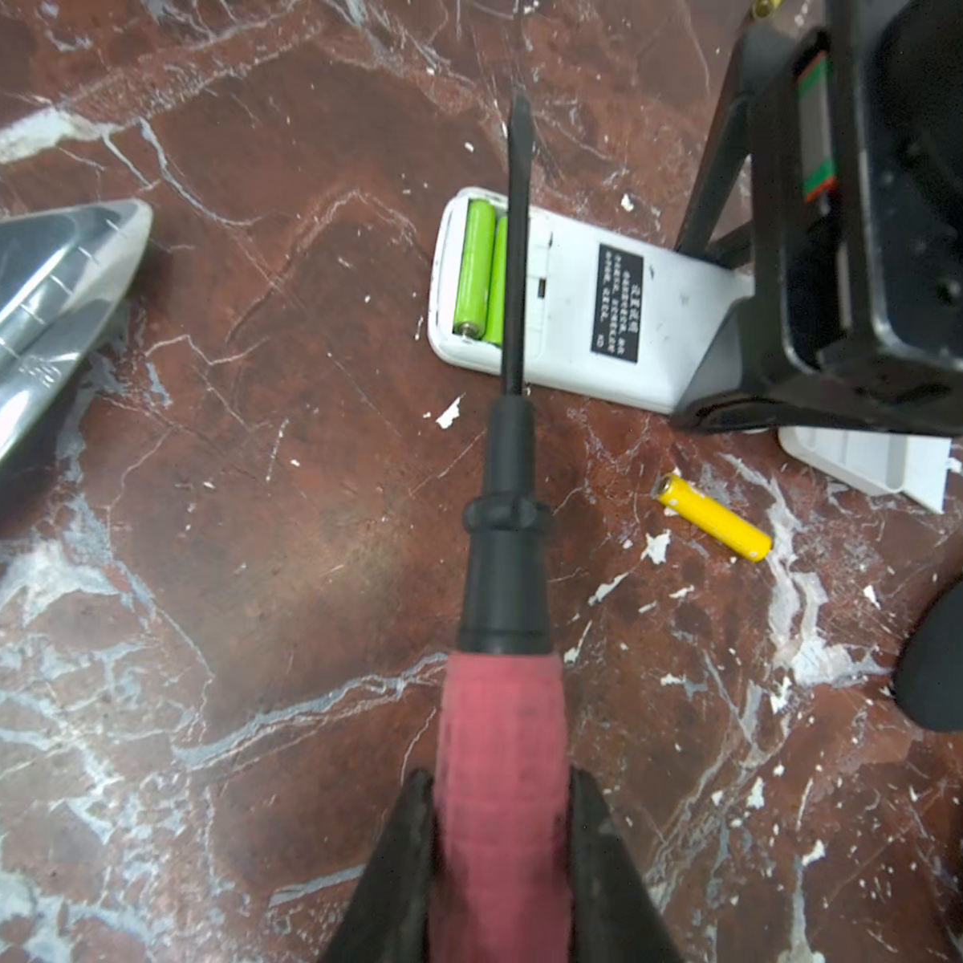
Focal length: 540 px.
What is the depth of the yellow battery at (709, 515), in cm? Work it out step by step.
Actual size: about 4.6 cm
Endpoints: (657, 481), (768, 553)
Size in the image = sqrt((768 - 657)^2 + (553 - 481)^2) = 132 px
Depth = focal length * actual size / size in the image = 540 * 4.6 / 132 = 18.8 cm
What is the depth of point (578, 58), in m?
0.224
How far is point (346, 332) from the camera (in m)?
0.172
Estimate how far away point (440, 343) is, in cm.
17.1
